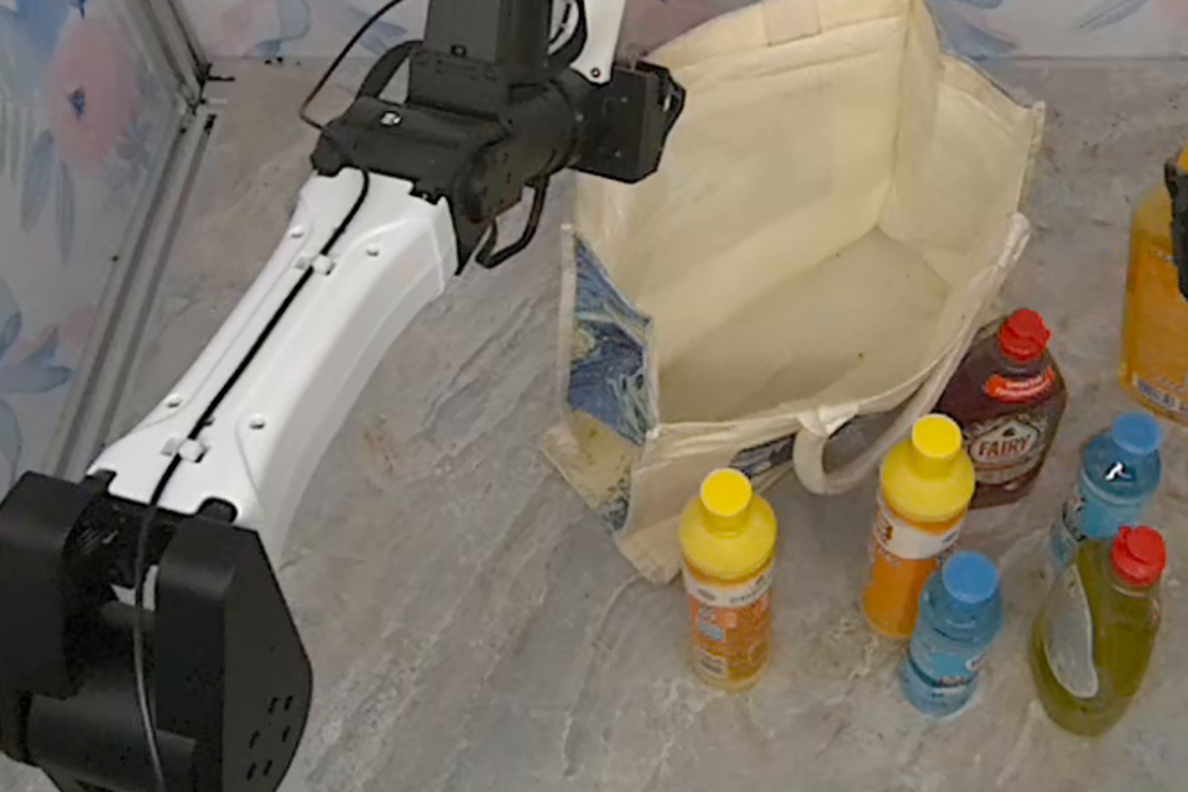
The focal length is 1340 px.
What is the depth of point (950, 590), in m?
0.755
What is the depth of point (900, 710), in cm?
87.4
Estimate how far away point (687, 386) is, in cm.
103.6
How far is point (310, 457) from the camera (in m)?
0.518
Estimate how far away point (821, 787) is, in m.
0.843
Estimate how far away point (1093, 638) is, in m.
0.782
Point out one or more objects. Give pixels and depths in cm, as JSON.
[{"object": "dark red soap bottle", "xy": [1007, 413], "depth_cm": 87.2}, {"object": "green soap bottle red cap", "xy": [1095, 635], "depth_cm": 78.2}]
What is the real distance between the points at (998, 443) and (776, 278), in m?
0.242
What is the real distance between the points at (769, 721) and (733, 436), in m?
0.230
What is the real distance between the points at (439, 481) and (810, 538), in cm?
27.3
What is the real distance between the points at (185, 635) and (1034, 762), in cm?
58.9
